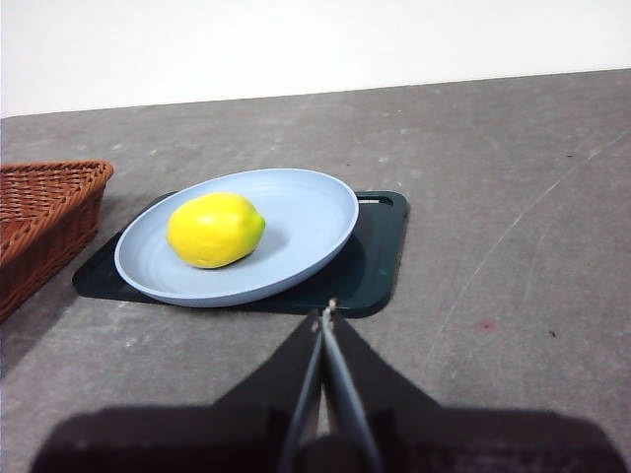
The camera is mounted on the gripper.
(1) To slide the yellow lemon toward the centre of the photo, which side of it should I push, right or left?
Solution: left
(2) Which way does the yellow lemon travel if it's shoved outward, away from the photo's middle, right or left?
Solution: left
